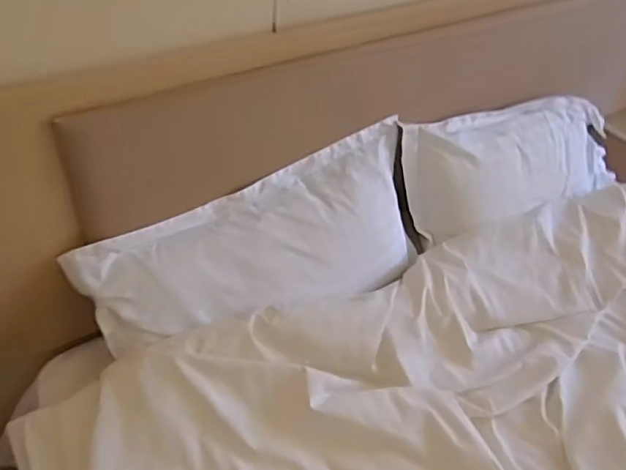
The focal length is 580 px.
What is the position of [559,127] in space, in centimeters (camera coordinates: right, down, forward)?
(64.2, -28.1, 150.3)

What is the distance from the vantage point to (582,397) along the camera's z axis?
1.142m

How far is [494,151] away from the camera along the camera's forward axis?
1399mm

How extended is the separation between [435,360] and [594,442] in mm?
315

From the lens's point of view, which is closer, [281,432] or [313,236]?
[281,432]

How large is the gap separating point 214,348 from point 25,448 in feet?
1.169

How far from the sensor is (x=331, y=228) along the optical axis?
116.3 cm

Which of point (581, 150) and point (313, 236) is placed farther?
point (581, 150)

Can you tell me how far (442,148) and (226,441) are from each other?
0.802 m

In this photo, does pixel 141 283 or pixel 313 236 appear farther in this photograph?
pixel 313 236

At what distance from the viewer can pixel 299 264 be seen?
3.857 ft

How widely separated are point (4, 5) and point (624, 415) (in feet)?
4.280

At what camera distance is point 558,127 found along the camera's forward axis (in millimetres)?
1504

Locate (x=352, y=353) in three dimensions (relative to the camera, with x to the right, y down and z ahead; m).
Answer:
(0.080, 0.239, 1.158)

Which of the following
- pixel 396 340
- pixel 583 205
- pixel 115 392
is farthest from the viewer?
pixel 583 205

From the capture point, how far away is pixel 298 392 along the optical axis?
1.053 m

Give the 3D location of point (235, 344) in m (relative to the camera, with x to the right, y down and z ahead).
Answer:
(-0.144, 0.203, 1.068)

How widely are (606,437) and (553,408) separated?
10.2 centimetres

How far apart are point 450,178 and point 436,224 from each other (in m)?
0.118

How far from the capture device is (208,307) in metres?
1.144

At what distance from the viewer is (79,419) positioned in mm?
987

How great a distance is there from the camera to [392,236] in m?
1.338

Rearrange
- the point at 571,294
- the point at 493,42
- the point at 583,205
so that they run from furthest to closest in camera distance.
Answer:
1. the point at 493,42
2. the point at 583,205
3. the point at 571,294
